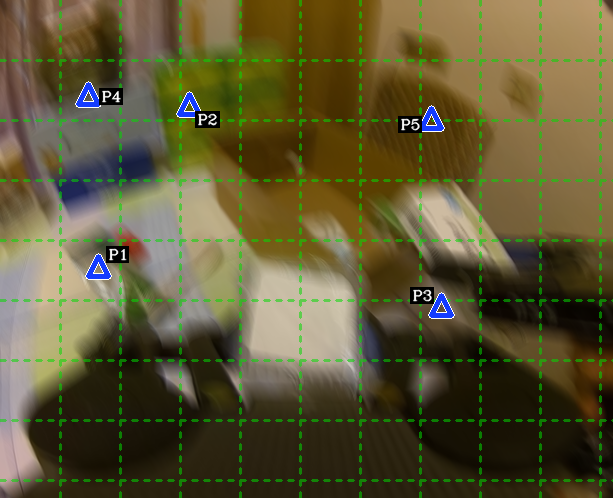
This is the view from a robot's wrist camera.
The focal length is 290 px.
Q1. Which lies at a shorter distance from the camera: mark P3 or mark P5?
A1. mark P3

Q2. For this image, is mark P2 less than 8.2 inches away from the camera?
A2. No

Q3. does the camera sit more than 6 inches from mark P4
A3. Yes

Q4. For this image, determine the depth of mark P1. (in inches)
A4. 12.5

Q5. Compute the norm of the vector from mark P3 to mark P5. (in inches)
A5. 24.0

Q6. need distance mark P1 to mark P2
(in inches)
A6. 13.3

